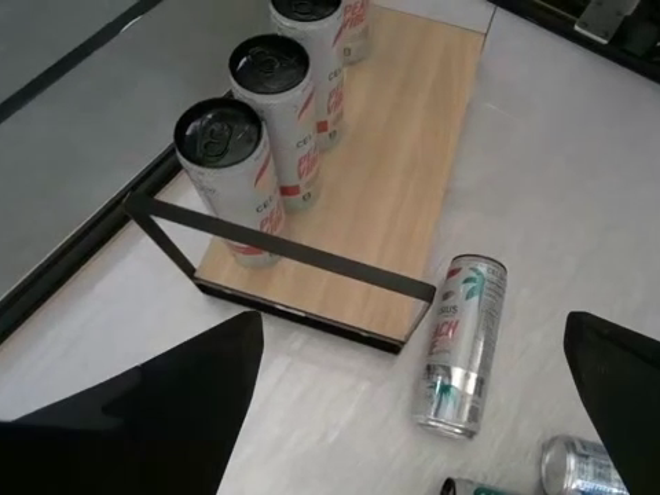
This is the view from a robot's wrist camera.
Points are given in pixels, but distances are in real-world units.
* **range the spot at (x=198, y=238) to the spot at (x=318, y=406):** 21 centimetres
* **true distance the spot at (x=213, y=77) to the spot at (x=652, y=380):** 65 centimetres
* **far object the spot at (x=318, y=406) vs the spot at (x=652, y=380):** the spot at (x=318, y=406)
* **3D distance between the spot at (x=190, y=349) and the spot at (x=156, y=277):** 40 centimetres
